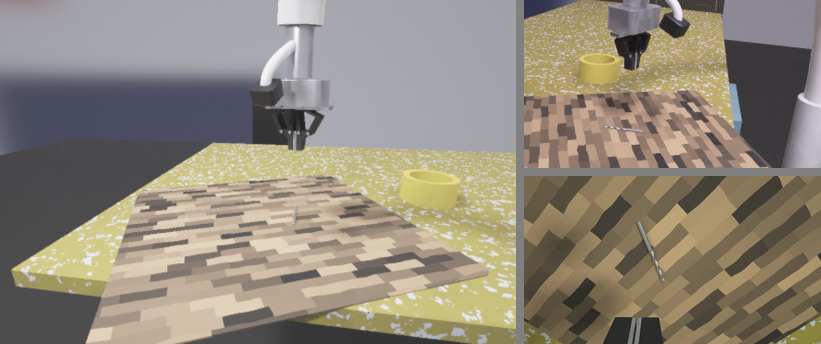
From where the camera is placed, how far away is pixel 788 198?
0.651 ft

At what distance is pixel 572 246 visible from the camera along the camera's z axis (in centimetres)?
20.6

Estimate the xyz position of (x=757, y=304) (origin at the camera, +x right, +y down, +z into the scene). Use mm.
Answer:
(102, 54, 250)

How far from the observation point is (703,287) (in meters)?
0.236

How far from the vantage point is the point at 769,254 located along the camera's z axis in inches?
8.76

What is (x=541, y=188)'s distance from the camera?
181mm

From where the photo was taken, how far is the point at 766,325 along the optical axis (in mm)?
265

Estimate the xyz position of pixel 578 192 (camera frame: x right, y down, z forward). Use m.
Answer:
(-0.088, -0.063, 0.185)

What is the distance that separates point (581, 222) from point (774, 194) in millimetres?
188

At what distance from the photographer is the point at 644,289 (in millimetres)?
233

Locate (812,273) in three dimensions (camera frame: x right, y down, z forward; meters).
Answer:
(0.156, 0.015, 0.235)

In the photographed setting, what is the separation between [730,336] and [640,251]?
16.5cm

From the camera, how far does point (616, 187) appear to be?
18.5 cm

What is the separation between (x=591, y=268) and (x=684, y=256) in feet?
0.335

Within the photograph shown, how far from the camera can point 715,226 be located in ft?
0.677
